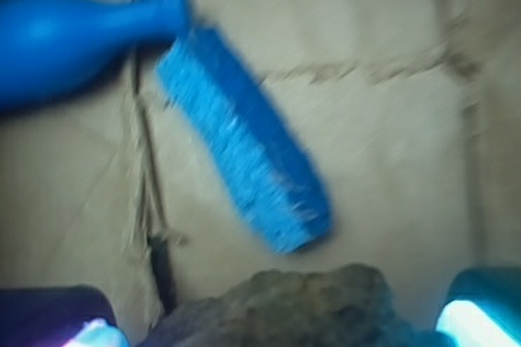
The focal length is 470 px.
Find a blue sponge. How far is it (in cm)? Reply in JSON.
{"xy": [275, 188], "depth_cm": 13.0}
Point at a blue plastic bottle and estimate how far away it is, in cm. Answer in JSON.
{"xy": [20, 48], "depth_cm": 13.9}
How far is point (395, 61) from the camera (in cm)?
15.2
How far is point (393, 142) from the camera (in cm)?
15.2
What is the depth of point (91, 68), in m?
0.148
